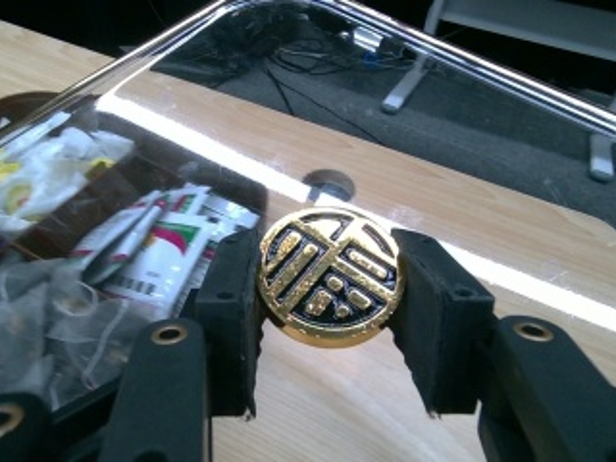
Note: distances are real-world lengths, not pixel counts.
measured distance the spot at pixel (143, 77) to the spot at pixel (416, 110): 138.8 cm.
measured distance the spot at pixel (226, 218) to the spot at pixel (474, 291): 22.9 cm.
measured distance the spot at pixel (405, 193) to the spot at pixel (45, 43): 48.9 cm.
